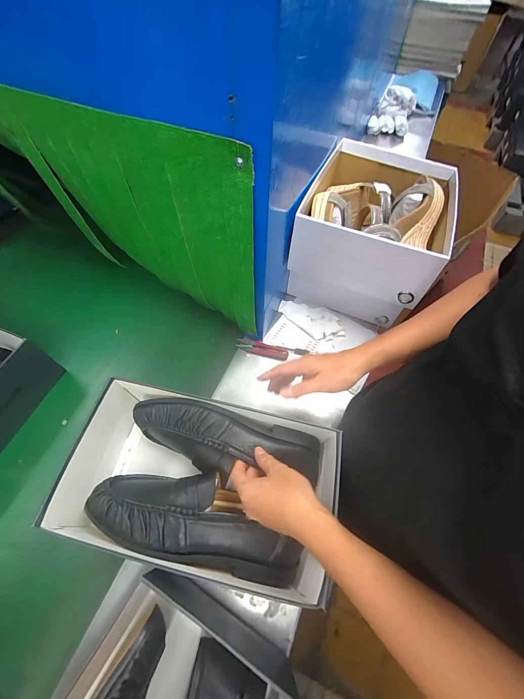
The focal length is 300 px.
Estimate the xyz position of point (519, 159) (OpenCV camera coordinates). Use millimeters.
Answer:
(1719, -1267, 1990)

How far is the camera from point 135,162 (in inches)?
14.32

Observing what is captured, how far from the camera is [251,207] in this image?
346mm

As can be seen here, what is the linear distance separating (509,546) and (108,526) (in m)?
0.394

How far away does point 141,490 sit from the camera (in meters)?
0.390

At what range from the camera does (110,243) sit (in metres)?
0.583

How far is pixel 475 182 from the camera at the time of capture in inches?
51.43

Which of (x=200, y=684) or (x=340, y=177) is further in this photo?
(x=340, y=177)

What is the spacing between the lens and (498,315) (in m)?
0.224

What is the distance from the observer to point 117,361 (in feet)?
1.965

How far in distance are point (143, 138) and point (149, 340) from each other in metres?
0.373

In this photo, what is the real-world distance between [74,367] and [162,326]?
186mm

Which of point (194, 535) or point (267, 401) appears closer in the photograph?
point (194, 535)

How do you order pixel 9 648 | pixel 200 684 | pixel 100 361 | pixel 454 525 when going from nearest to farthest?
pixel 454 525, pixel 200 684, pixel 9 648, pixel 100 361

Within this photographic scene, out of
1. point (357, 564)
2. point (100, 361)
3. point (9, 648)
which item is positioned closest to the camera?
point (357, 564)

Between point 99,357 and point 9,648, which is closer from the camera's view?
point 9,648

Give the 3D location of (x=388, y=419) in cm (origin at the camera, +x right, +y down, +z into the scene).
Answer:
(14.1, 7.8, 33.3)

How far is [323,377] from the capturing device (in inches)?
15.65

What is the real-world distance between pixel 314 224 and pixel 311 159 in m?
0.269

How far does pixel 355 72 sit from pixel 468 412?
1.419 metres

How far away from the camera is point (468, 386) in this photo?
243 millimetres

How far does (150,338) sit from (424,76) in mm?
1531

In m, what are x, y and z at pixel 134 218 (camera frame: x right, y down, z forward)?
(-0.193, -0.198, 0.450)
